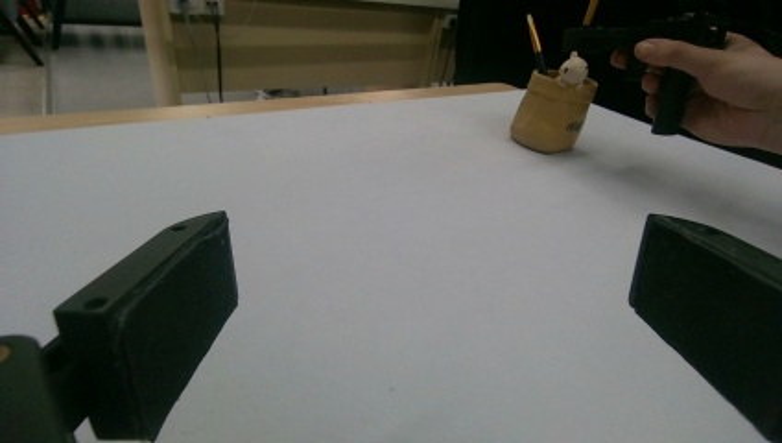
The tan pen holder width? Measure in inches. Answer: ~2.9 in.
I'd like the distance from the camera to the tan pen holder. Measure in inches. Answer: ~17.0 in.
